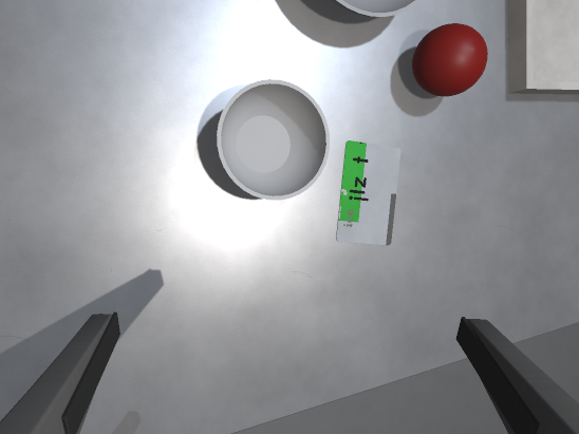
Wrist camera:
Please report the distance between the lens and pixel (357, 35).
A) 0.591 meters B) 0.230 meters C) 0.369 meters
C
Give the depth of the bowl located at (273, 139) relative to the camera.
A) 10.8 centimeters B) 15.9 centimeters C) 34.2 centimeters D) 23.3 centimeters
C
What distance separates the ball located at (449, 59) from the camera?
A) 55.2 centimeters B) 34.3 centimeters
B
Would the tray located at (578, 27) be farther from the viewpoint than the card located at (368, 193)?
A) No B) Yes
B
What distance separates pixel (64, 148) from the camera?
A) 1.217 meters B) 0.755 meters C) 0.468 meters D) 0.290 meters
D
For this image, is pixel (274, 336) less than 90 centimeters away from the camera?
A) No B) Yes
B
